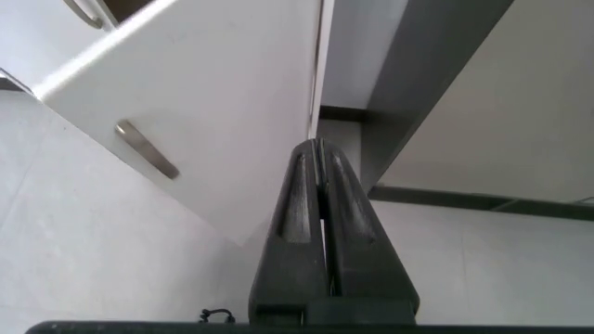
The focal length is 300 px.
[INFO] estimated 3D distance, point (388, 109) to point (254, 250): 59 cm
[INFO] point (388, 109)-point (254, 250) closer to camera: point (388, 109)
